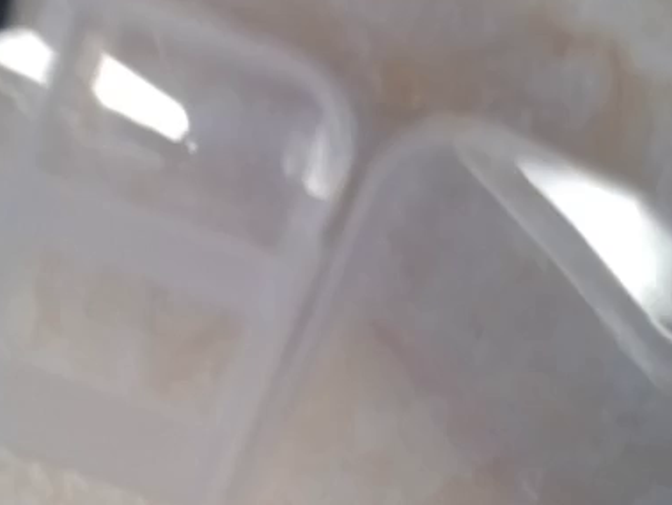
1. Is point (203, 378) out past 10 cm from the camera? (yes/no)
yes
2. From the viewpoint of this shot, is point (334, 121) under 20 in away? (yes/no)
yes
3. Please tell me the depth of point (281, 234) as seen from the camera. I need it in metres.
approx. 0.279 m
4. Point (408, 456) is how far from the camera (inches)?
approx. 9.9 in
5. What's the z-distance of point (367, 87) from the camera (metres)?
approx. 0.297 m
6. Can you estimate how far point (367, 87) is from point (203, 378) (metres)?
approx. 0.110 m
